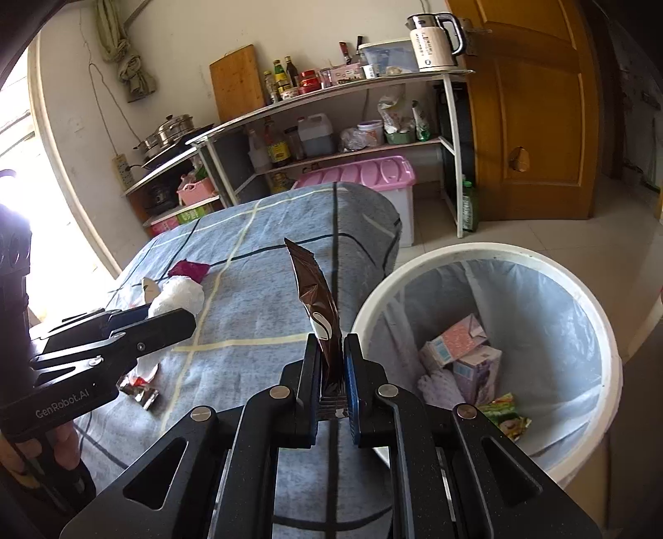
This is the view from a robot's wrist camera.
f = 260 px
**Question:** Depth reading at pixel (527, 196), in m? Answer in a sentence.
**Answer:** The camera depth at pixel (527, 196) is 0.893 m.

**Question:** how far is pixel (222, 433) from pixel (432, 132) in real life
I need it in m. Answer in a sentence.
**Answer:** Between pixel (432, 132) and pixel (222, 433), the distance is 1.320 m.

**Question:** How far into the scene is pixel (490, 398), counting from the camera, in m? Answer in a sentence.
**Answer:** Pixel (490, 398) lies at roughly 0.229 m from the camera.

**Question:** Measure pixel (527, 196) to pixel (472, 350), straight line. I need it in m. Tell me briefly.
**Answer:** Straight-line distance, pixel (527, 196) to pixel (472, 350): 1.115 m.

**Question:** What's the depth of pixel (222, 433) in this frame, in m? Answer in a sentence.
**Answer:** From the viewpoint of this photo, pixel (222, 433) is 0.063 m away.

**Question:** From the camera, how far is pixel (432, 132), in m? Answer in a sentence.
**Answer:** The distance between the lens and pixel (432, 132) is 1.010 m.

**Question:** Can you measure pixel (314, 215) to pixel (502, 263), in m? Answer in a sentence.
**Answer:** As the crow flies, pixel (314, 215) to pixel (502, 263) is 0.268 m.

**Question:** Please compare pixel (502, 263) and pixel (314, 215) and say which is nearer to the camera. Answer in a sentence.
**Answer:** Between pixel (502, 263) and pixel (314, 215), the one more in the foreground is pixel (502, 263).

